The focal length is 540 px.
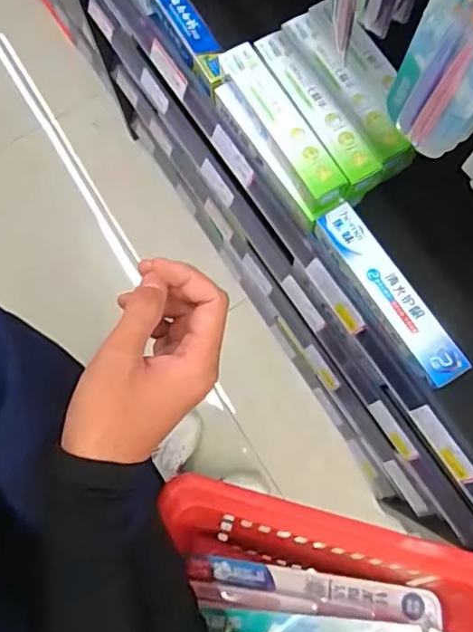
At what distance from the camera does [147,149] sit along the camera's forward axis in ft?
4.941

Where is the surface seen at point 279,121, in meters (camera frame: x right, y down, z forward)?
(0.052, -0.235, 0.630)

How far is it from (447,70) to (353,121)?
0.804 ft

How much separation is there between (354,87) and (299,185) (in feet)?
0.449

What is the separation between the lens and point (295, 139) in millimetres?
620

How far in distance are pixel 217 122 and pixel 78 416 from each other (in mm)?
533

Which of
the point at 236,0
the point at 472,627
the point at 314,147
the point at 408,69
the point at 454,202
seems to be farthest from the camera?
the point at 236,0

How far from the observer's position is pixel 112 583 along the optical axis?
1.195 feet

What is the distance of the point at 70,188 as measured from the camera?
1576 mm

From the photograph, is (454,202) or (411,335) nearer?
(411,335)

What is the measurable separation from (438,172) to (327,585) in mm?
491

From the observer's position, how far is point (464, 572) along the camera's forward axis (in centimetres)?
45.3

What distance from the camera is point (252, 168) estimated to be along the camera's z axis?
0.711 metres

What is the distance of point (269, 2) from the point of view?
2.622 feet

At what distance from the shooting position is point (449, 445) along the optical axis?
657mm

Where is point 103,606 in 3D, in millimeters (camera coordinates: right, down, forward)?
(-79, 169, 357)

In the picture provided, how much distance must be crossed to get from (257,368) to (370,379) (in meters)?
0.704

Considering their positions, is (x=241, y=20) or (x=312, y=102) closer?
(x=312, y=102)

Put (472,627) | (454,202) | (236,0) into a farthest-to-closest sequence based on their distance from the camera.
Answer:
(236,0) > (454,202) > (472,627)

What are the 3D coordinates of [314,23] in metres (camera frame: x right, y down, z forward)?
(0.099, -0.370, 0.640)

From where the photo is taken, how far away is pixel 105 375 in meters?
0.289

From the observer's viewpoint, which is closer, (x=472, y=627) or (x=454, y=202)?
(x=472, y=627)

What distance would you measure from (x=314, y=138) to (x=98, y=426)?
0.440m
